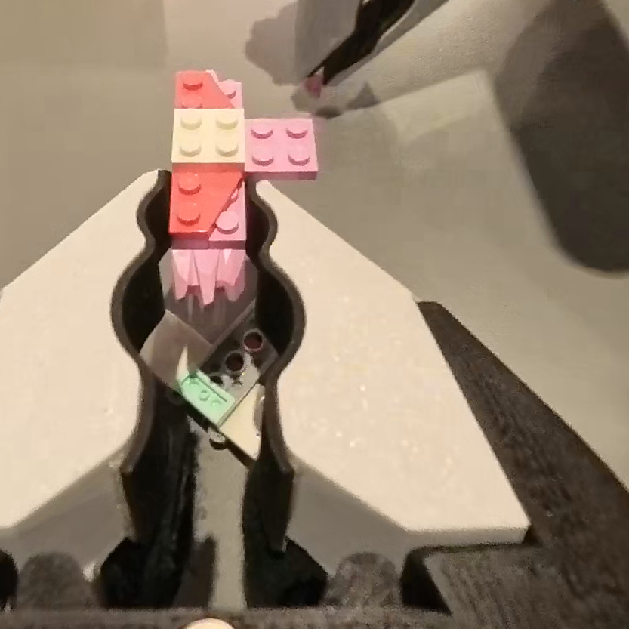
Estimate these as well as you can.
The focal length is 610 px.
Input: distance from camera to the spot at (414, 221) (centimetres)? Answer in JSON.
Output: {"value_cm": 19.3}
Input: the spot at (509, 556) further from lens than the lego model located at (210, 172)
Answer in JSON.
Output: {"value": false}
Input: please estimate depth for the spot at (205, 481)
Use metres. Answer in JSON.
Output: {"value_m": 0.163}
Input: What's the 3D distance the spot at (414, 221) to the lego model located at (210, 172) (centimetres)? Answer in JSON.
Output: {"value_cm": 8.3}
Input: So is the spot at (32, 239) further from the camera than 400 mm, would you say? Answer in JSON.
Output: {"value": false}
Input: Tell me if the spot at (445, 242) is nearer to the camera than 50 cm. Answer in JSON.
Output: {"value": true}
